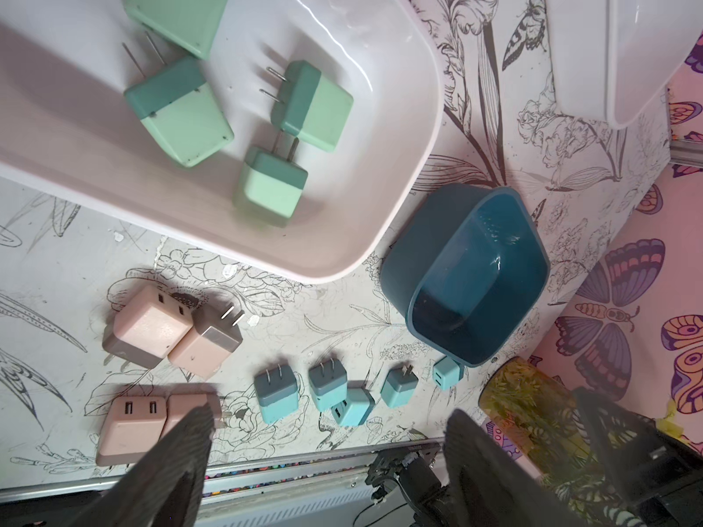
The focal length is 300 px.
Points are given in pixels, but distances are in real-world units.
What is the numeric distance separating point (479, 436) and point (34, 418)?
0.31 meters

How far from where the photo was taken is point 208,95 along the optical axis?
16.1 centimetres

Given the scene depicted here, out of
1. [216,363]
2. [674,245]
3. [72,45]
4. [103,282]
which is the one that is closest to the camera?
[72,45]

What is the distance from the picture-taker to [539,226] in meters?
0.49

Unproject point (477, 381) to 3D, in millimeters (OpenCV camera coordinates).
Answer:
(256, 228, 633)

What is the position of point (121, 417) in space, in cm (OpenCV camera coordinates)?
(-18.1, 11.4, 22.1)

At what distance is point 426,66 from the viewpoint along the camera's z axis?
0.19 meters

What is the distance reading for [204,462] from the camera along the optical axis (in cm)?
8.9

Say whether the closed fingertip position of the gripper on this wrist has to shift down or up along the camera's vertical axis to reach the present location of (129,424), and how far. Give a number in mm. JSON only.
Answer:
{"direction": "down", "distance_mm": 70}

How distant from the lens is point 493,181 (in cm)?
38.0

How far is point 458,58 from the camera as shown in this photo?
27.4 centimetres

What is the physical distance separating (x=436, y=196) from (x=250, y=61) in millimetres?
210

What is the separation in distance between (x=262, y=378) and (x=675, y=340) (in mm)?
787

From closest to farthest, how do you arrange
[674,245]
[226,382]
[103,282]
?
[103,282], [226,382], [674,245]

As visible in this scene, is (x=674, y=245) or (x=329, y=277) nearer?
(x=329, y=277)

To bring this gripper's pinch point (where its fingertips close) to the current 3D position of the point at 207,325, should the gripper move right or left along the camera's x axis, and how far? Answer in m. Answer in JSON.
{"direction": "left", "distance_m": 0.105}

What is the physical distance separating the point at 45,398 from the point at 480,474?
293 millimetres

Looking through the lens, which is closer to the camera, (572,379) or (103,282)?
(103,282)

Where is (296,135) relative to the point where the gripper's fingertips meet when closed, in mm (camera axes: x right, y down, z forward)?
(-31, -131, 103)

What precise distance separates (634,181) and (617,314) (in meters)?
0.27

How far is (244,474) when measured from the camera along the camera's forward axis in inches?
14.35

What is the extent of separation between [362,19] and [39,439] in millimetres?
375

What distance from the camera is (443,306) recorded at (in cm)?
43.6

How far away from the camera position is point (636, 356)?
0.65 m

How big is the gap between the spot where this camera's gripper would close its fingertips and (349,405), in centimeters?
31.0

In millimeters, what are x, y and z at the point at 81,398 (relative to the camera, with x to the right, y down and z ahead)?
(-213, 100, 219)

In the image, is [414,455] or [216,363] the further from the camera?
[414,455]
